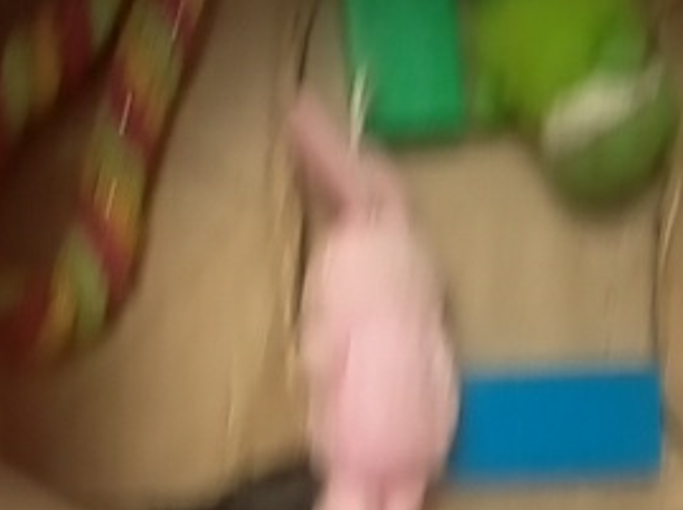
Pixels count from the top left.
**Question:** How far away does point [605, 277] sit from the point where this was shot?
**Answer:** The z-distance from the camera to point [605, 277] is 9.1 in.

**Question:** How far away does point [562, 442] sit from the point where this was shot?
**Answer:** The z-distance from the camera to point [562, 442] is 8.8 in.

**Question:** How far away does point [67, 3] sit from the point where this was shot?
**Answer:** The z-distance from the camera to point [67, 3] is 9.3 in.

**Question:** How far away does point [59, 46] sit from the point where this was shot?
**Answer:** The z-distance from the camera to point [59, 46] is 9.2 in.

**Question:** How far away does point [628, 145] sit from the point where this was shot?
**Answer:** The z-distance from the camera to point [628, 145] is 8.5 in.

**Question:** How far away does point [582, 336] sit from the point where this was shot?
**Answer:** The z-distance from the camera to point [582, 336] is 9.0 in.

